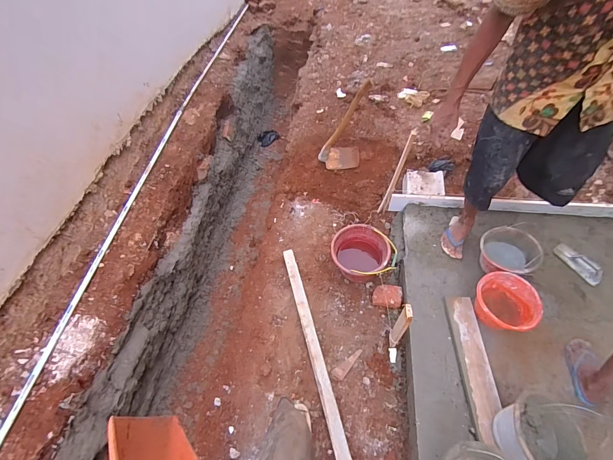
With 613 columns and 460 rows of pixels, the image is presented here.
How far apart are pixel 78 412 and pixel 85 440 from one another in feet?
0.441

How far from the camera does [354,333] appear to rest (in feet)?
5.027

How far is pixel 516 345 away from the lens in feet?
4.417

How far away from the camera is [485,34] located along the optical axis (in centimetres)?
89.9

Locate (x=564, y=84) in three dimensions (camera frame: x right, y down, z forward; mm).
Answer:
(760, -429, 930)

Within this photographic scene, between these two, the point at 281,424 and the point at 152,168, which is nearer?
the point at 281,424

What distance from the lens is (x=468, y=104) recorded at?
7.649 feet

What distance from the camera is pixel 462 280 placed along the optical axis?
1516 millimetres

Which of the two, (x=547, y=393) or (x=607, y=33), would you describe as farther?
(x=547, y=393)

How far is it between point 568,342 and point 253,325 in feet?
4.573

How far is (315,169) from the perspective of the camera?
86.00 inches

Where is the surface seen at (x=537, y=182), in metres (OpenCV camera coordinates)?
(0.939, -0.195, 1.282)

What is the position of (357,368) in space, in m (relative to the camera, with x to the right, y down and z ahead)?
(0.231, 0.627, 1.433)

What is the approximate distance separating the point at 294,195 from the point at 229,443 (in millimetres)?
1353

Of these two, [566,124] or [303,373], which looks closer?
[566,124]

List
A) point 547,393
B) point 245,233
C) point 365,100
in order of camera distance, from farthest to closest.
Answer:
point 245,233 > point 365,100 > point 547,393

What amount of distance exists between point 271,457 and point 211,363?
172.3 cm

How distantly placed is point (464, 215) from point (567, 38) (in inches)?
34.31

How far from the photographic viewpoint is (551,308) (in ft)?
4.761

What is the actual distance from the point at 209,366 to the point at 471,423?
1671 mm

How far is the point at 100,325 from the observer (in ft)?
5.033

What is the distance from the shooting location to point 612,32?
784 mm

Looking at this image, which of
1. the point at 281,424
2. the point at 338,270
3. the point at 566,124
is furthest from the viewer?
the point at 338,270
